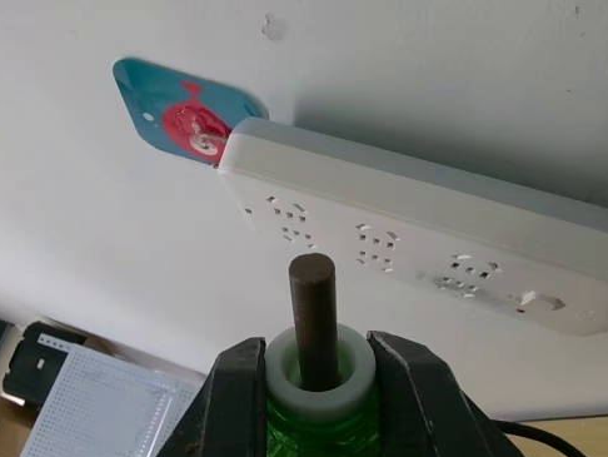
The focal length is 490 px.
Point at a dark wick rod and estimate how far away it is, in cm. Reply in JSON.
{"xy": [312, 307], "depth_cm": 8.1}
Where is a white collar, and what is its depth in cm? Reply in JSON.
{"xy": [320, 403], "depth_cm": 8.4}
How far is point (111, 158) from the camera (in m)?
0.304
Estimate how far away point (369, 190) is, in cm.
17.6
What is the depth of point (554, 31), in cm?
13.8
